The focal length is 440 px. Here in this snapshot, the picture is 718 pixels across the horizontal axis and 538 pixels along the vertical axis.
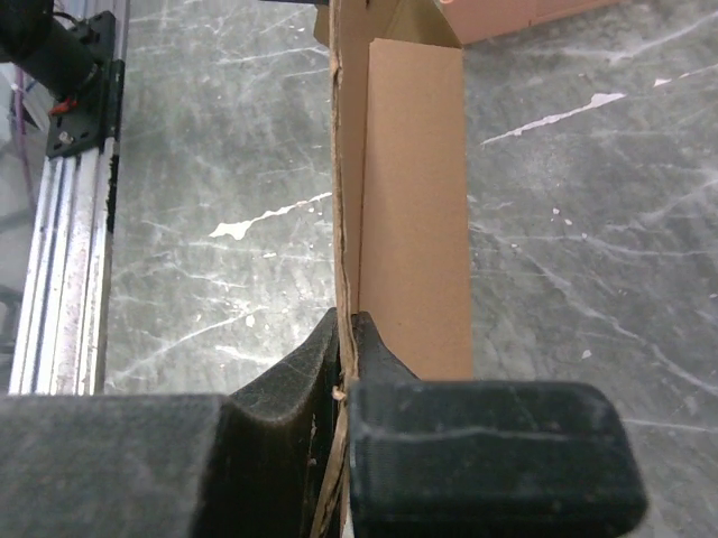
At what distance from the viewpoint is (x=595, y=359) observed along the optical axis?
25.0cm

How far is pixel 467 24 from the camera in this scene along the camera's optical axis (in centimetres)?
33.9

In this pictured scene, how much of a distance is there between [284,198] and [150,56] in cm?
27.7

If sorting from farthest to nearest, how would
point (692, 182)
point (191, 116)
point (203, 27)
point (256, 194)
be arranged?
1. point (203, 27)
2. point (191, 116)
3. point (256, 194)
4. point (692, 182)

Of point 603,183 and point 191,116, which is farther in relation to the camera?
point 191,116

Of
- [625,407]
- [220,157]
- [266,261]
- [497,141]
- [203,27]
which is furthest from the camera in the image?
[203,27]

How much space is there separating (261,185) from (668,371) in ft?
1.017

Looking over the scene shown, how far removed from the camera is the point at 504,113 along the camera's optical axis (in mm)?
323

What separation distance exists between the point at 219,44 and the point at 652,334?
1.515 feet

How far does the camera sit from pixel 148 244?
1.261ft

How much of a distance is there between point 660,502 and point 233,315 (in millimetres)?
284

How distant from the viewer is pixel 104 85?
18.79 inches

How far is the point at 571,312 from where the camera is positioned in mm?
262

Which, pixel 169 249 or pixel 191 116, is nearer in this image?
pixel 169 249

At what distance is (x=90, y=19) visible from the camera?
523 mm

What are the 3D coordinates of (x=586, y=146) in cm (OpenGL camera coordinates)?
(14.8, 8.1, -29.5)

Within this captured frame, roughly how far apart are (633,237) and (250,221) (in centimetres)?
27.4

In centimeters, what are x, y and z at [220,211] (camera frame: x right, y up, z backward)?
(-12.4, 4.6, -37.3)

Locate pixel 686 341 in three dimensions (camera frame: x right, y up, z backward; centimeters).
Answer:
(17.5, -4.2, -24.0)

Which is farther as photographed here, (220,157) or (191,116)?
(191,116)

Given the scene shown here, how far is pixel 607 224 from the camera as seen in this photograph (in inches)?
10.78

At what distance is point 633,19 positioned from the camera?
318mm

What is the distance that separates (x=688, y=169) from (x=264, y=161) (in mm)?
308
